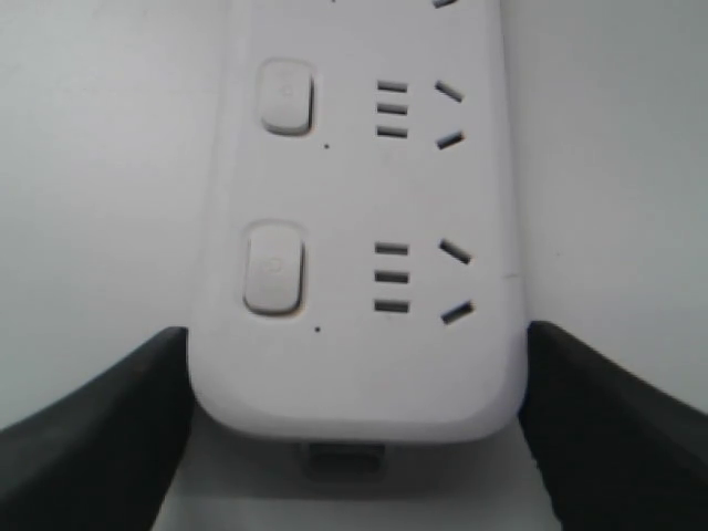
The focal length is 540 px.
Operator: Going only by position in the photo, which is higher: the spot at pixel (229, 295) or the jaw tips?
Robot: The spot at pixel (229, 295)
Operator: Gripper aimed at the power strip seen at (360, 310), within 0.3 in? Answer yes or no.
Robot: No
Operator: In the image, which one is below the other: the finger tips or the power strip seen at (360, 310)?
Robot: The finger tips
